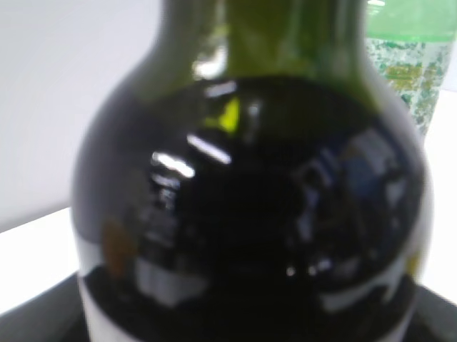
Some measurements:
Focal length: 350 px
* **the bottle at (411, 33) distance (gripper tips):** 116 millimetres
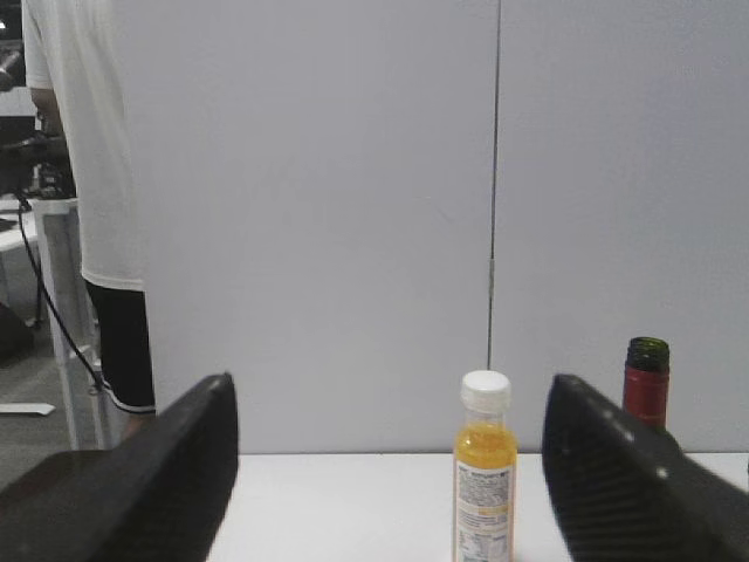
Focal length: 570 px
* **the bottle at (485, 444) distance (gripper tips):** 334 millimetres
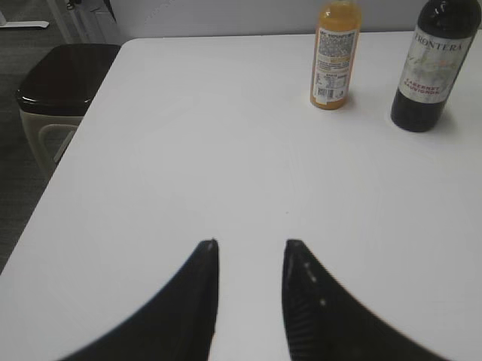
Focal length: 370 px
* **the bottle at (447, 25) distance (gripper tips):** 336 millimetres
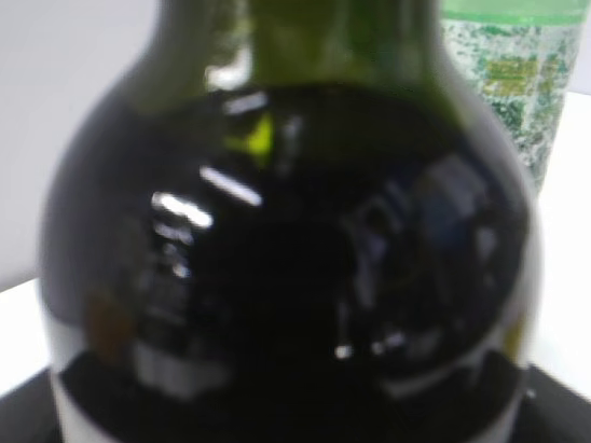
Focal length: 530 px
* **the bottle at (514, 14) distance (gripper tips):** 113 millimetres
